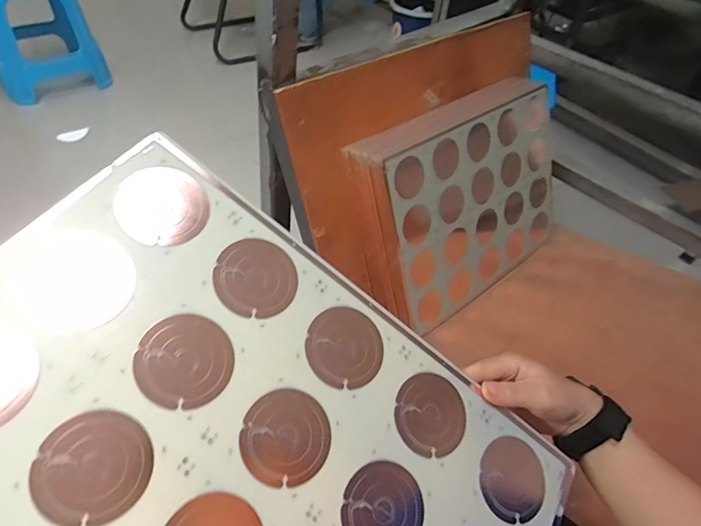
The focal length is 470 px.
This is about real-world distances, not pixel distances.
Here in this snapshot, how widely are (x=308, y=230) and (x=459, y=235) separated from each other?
0.918 ft

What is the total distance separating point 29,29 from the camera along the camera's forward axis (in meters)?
1.776

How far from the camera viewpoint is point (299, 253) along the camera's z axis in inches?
15.08

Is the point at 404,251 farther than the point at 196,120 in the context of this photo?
No

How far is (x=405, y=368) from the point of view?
1.256ft

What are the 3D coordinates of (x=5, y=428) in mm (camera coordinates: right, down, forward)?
(-201, 97, 275)

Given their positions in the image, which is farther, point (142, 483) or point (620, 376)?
point (620, 376)

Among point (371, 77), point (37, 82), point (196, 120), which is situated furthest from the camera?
point (196, 120)

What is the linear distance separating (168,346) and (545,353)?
2.063 feet

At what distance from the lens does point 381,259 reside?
76.1 centimetres

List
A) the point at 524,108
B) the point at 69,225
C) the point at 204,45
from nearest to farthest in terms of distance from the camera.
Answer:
the point at 69,225 < the point at 524,108 < the point at 204,45

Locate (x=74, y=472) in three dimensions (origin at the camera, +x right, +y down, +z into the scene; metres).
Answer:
(-0.163, 0.124, 0.278)

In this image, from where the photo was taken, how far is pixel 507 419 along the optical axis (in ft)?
1.310

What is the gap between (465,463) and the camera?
1.221 feet

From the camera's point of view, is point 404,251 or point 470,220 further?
point 470,220

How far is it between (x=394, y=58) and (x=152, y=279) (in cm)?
52.8

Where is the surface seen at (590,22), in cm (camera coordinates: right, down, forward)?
(110.7, -111.0, 217.5)

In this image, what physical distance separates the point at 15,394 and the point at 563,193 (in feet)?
3.495

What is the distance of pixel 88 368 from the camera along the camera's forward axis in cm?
30.1

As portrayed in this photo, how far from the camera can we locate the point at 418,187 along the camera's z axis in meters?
0.732

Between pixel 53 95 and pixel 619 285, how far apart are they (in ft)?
6.293

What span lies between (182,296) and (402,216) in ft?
1.461

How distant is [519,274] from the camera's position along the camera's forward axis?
0.943 m
